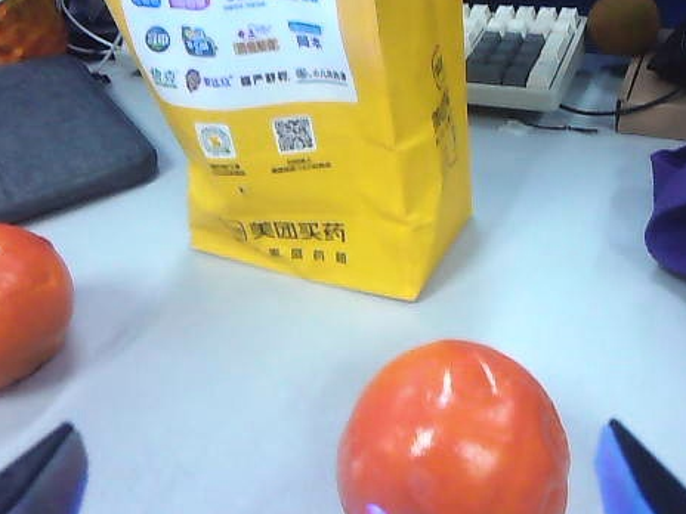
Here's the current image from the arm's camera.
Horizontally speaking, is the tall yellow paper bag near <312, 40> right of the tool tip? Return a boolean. false
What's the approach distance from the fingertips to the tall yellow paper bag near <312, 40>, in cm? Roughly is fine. 22cm
